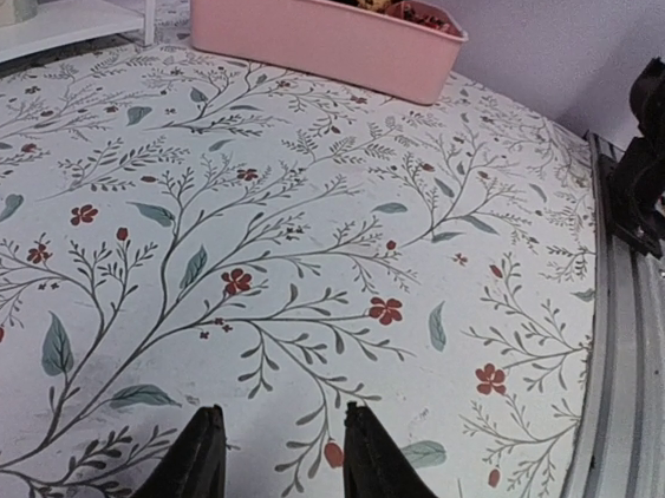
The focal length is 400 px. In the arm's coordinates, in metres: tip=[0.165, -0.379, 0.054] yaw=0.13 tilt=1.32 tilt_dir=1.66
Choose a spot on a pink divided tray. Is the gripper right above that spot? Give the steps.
Pink divided tray: pixel (396, 57)
Where the gripper would land: (261, 469)
Offset right in the picture ≈ 0.112 m
Offset up in the picture ≈ 0.350 m
Picture right, in the arm's axes = (cos(yaw), sin(yaw)) = (cos(0.13), sin(0.13)) = (0.992, 0.130)
Picture up, in the arm's axes = (-sin(yaw), cos(yaw)) = (-0.130, 0.992)
Move = offset right × picture right + offset up × picture up = 0.112 × (0.992, 0.130) + 0.350 × (-0.130, 0.992) = (0.066, 0.362) m
New position = tip + move = (0.165, -0.379) + (0.066, 0.362) = (0.231, -0.017) m
Distance to move = √(0.066² + 0.362²) = 0.368 m
Lined up (within 0.02 m)? 0.368 ≥ 0.02, so no
